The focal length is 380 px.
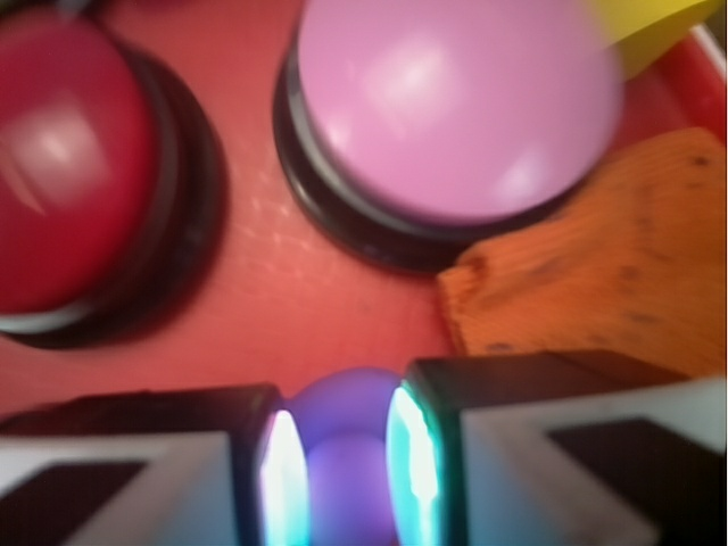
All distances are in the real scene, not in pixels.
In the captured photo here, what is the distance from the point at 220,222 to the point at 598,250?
9.8cm

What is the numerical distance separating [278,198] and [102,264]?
0.155 ft

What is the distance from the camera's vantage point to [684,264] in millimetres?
85

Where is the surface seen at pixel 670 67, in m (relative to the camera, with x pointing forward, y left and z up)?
(0.108, -0.106, 0.069)

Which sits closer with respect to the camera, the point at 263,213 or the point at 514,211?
the point at 514,211

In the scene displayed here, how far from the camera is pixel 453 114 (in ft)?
0.234

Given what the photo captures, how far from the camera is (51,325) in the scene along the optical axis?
8.2 cm

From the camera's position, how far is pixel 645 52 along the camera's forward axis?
0.312 feet

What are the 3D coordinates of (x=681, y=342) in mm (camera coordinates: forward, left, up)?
(79, -77, -15)

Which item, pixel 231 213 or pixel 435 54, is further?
pixel 231 213

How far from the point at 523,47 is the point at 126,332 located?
0.118 m

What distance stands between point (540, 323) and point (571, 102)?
48mm

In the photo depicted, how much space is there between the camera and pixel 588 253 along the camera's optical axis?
86mm

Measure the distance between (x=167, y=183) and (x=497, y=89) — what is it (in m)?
0.072

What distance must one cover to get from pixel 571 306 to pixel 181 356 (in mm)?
100

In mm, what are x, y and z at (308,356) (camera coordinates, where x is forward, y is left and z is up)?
(102, 10, -21)

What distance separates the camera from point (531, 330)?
0.087 meters

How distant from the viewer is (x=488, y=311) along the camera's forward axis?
87mm

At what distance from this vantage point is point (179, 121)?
87 mm

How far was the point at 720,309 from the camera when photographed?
79 mm

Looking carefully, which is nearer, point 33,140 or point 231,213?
point 33,140
